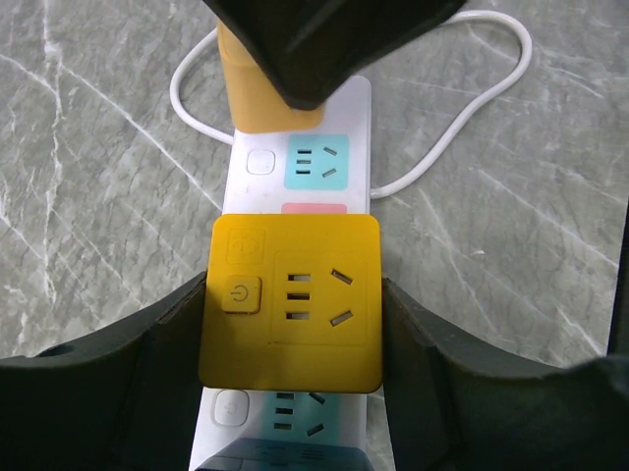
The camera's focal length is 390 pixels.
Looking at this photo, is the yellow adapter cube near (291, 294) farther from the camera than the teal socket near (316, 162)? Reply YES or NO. NO.
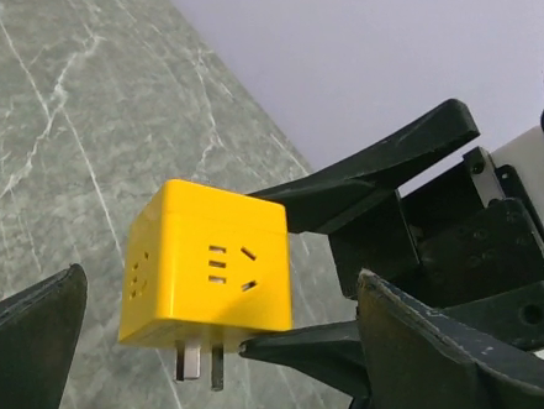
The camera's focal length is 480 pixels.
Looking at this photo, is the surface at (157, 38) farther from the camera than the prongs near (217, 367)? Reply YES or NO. YES.
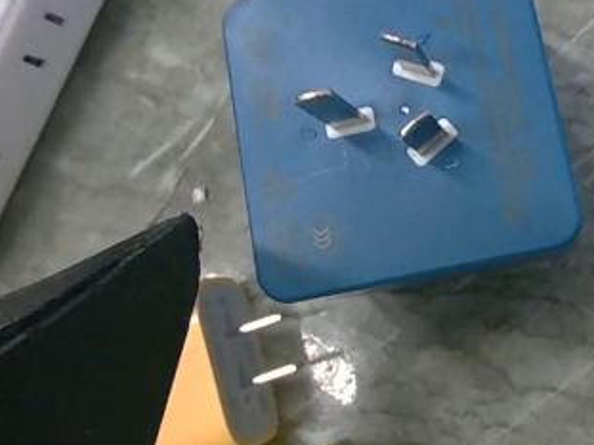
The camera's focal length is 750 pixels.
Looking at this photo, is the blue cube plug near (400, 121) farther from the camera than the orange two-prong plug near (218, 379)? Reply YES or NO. NO.
